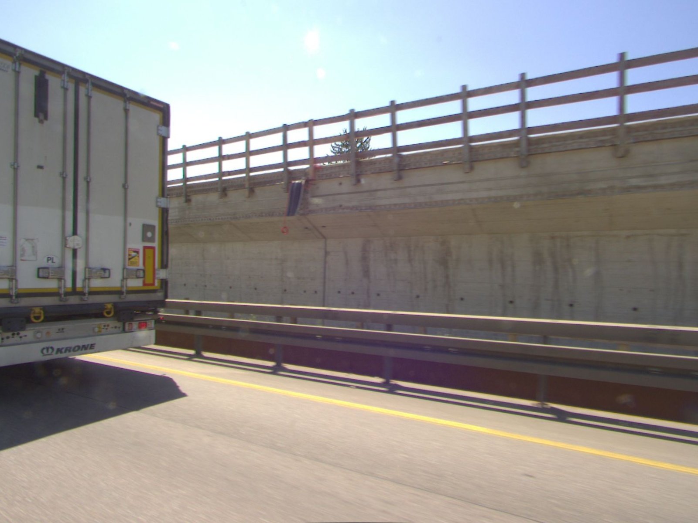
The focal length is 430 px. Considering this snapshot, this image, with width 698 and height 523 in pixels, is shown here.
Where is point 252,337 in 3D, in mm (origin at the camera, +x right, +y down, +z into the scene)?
(-1527, 1170, 6798)

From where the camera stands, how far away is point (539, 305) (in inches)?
360

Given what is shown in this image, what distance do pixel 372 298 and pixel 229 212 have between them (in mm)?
4903

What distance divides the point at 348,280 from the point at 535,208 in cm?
516

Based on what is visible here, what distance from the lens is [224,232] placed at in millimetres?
13532

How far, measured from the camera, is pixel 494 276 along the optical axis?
31.6 feet

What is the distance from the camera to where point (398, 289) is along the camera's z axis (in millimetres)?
10938

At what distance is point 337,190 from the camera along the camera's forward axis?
34.8 feet

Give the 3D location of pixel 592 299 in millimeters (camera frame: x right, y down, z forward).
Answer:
(4960, 745, 8651)

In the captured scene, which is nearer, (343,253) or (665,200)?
(665,200)

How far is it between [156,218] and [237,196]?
21.1ft

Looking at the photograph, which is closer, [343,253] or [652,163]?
[652,163]

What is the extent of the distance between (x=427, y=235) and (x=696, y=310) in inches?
213

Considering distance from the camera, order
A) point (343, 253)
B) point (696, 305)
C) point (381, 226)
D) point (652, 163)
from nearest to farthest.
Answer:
1. point (652, 163)
2. point (696, 305)
3. point (381, 226)
4. point (343, 253)

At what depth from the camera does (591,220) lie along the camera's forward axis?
8.29 m

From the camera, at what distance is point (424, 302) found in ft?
34.5

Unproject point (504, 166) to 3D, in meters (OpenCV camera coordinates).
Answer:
(3.10, -1.82, 8.51)

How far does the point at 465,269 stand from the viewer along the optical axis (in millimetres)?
9986

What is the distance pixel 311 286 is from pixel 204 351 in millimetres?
4111

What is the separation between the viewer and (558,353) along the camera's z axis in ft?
29.1

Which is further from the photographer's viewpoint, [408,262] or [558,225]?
[408,262]

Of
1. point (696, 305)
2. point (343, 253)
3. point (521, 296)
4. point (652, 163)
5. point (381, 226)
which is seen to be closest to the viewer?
point (652, 163)

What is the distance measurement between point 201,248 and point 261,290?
3041 mm
